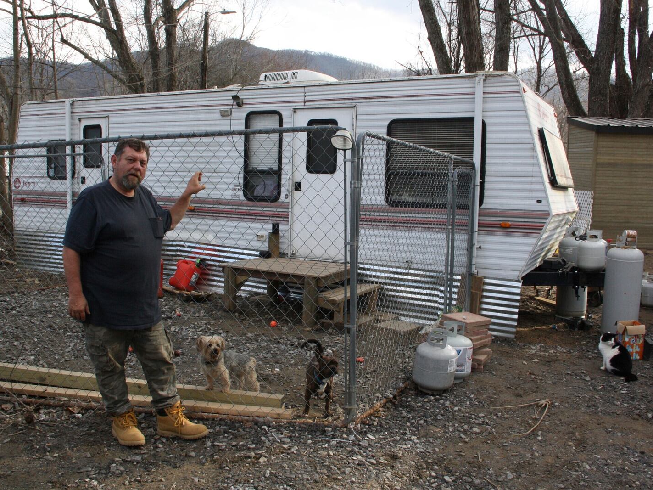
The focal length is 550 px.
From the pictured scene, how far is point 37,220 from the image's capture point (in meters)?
8.79

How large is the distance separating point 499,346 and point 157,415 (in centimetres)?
388

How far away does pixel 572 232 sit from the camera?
770 centimetres

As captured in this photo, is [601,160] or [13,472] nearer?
[13,472]

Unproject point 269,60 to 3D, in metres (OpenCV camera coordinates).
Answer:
(-2.95, -9.54, 28.49)

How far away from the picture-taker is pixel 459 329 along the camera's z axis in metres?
4.93

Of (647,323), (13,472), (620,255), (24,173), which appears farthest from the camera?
(24,173)

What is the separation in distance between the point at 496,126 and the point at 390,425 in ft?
12.0

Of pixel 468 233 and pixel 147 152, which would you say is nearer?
pixel 147 152

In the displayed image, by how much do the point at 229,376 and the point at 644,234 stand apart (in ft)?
39.3

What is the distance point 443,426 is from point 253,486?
1546mm

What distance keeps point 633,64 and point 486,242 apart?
45.7 feet

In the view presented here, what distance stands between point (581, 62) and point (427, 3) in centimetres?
784

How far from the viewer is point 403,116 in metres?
6.39

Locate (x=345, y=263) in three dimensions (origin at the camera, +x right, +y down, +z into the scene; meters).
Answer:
(0.12, 0.12, 3.57)

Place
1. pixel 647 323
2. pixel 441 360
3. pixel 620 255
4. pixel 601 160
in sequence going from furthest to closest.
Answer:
pixel 601 160 > pixel 647 323 > pixel 620 255 > pixel 441 360

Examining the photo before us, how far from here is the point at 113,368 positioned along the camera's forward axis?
3.20m

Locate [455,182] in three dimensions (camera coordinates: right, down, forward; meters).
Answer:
(1.23, -0.60, 5.31)

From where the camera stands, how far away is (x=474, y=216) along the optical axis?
242 inches

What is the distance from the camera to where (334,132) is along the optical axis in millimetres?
6339

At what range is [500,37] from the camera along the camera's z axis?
1184 cm

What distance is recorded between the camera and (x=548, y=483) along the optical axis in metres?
3.19
